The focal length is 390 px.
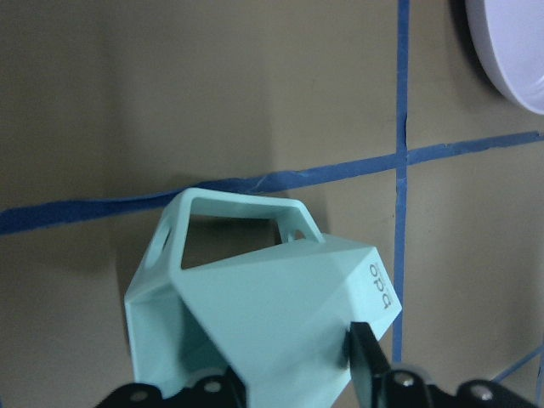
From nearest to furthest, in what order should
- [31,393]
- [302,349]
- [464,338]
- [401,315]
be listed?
[302,349]
[31,393]
[401,315]
[464,338]

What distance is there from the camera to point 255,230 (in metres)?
0.210

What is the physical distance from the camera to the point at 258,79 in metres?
0.196

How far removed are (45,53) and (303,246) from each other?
5.07 inches

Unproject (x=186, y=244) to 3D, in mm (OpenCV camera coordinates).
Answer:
(-42, 19, 191)

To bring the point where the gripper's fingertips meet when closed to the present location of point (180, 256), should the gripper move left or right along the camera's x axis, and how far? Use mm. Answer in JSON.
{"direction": "left", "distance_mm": 46}

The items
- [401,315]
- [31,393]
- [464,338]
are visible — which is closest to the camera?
[31,393]

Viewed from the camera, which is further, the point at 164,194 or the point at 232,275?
the point at 164,194

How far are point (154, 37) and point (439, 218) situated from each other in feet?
0.758

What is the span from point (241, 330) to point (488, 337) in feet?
1.084

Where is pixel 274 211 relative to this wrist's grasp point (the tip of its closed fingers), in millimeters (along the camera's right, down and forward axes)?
(-12, -55, 38)

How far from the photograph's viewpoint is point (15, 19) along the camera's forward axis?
14.0 cm

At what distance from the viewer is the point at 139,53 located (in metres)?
0.164

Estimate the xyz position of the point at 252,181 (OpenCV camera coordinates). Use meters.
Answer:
(-0.012, -0.013, 0.204)

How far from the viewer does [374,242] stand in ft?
0.859

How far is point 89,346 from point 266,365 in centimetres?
9.5

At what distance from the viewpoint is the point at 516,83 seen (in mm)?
296

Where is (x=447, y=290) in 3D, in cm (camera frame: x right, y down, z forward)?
(13.9, 6.8, 31.7)

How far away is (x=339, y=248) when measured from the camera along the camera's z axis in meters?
0.179

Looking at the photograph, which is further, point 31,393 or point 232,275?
point 31,393

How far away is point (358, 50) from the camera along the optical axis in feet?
0.739

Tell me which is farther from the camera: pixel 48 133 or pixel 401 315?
pixel 401 315

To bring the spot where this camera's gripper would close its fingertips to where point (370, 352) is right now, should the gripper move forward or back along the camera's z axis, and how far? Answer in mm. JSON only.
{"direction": "back", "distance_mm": 29}

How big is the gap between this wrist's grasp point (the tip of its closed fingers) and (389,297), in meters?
0.048

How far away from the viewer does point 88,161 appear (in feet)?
0.531

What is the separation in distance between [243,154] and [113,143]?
2.43 inches

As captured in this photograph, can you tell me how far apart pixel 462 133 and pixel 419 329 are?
15.2cm
